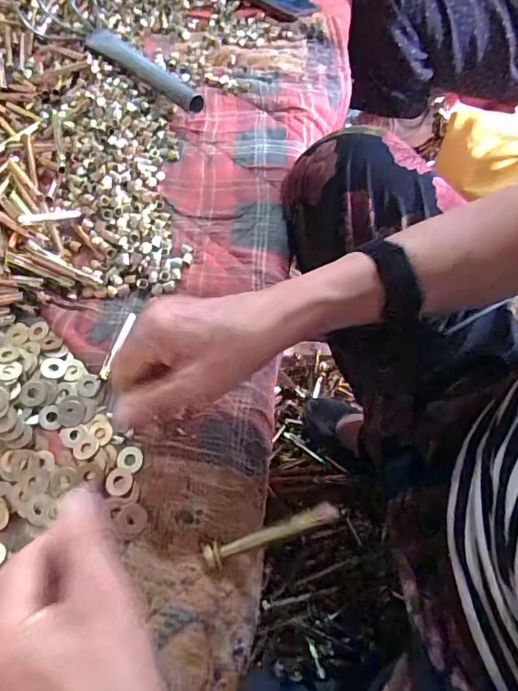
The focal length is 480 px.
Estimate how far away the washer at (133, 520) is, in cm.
33.3
